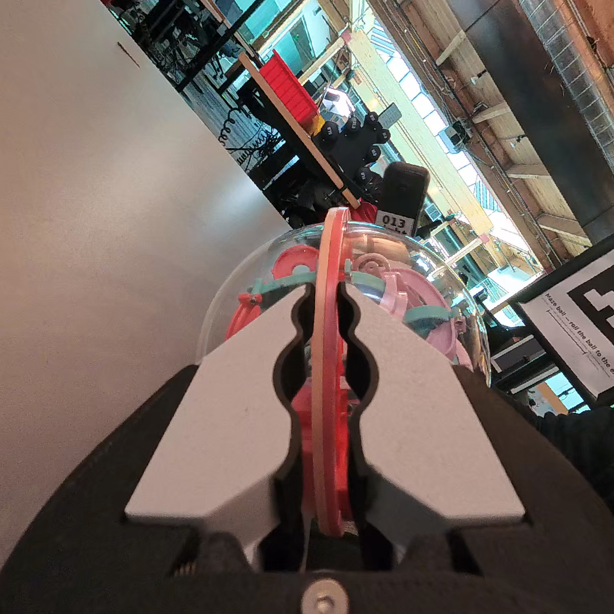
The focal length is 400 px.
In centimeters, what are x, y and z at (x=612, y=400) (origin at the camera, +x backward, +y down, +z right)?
(-61.7, 15.4, 50.3)

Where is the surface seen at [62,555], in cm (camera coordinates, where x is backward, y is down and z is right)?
(-5.8, 3.6, -3.5)

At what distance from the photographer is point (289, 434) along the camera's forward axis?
0.249 ft

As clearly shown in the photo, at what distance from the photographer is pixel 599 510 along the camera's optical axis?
60 mm

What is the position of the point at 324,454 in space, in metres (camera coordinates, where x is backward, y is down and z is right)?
(-0.124, 0.048, 0.006)

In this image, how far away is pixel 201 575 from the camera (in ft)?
0.169

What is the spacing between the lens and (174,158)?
48.4cm

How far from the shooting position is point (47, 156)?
0.281 meters

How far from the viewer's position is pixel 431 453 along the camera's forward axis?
2.77 inches

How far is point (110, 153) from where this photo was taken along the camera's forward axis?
36.0cm

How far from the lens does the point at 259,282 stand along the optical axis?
6.84 inches

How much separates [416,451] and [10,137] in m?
0.308

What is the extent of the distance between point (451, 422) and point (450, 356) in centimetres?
9.1

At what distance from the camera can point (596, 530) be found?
5.7 cm
